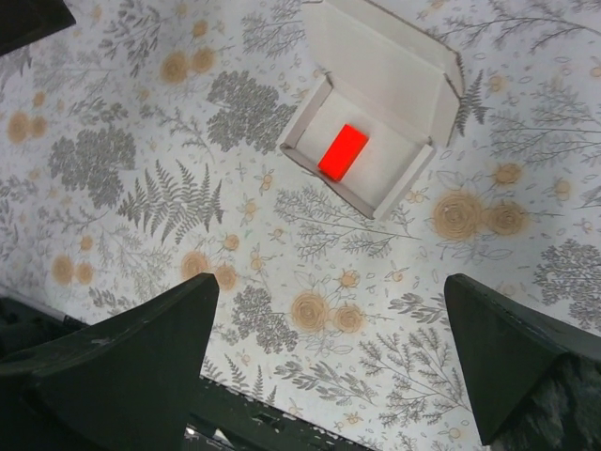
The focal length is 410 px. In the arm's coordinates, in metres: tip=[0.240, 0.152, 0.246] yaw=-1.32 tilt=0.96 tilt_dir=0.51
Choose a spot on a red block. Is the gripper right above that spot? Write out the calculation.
Red block: pixel (344, 150)
Going straight down, the gripper lands at: (424, 259)
Gap right in the picture ≈ -0.071 m
Gap up in the picture ≈ 0.104 m
Picture right, in the arm's axes = (cos(yaw), sin(yaw)) = (cos(-1.32), sin(-1.32)) = (0.248, -0.969)
Picture up, in the arm's axes = (-sin(yaw), cos(yaw)) = (0.969, 0.248)
Move = gap right × picture right + gap up × picture up = -0.071 × (0.248, -0.969) + 0.104 × (0.969, 0.248) = (0.083, 0.095) m
Target = tip + move = (0.240, 0.152) + (0.083, 0.095) = (0.323, 0.247) m
Length of the move = √(0.083² + 0.095²) = 0.126 m
Lined up (within 0.02 m)? 0.126 ≥ 0.02, so no
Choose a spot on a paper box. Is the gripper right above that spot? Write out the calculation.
Paper box: pixel (388, 89)
Going straight down, the gripper lands at: (424, 259)
Gap right in the picture ≈ -0.019 m
Gap up in the picture ≈ 0.142 m
Picture right, in the arm's axes = (cos(yaw), sin(yaw)) = (cos(-1.32), sin(-1.32)) = (0.248, -0.969)
Picture up, in the arm's axes = (-sin(yaw), cos(yaw)) = (0.969, 0.248)
Move = gap right × picture right + gap up × picture up = -0.019 × (0.248, -0.969) + 0.142 × (0.969, 0.248) = (0.133, 0.054) m
Target = tip + move = (0.240, 0.152) + (0.133, 0.054) = (0.373, 0.206) m
Length of the move = √(0.133² + 0.054²) = 0.144 m
Lined up (within 0.02 m)? 0.144 ≥ 0.02, so no
